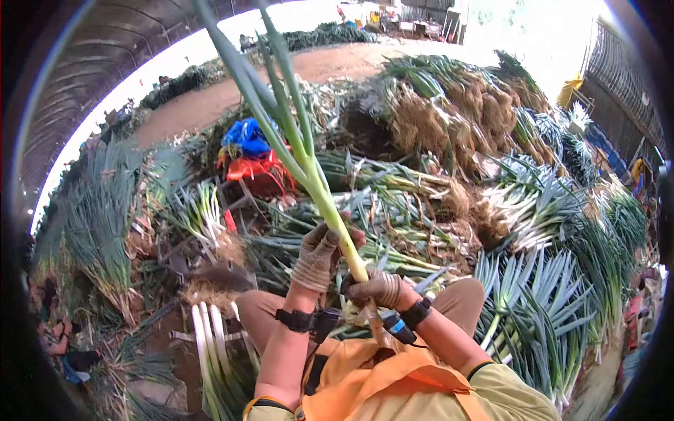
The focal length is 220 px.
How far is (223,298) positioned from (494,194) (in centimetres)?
158.4

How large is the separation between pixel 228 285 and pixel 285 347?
26.60 inches

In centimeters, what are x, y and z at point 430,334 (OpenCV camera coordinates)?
(16.1, 22.1, 34.0)

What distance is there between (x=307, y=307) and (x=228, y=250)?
601 millimetres

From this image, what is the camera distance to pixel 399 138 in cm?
139.2

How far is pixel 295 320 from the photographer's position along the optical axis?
0.32 m

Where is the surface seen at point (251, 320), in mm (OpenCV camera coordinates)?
(-253, 282, 500)

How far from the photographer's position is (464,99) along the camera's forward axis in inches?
53.42

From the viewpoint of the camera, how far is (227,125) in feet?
4.83

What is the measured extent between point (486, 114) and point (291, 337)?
78.56 inches

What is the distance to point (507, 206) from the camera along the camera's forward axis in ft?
3.51

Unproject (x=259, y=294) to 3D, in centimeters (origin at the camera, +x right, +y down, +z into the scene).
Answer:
(-24.6, 22.4, 56.2)

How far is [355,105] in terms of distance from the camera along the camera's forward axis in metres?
1.97

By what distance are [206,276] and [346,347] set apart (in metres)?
0.65

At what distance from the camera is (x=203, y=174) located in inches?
57.06

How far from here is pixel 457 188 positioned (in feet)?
3.47

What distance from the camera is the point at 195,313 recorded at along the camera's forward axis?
0.64m
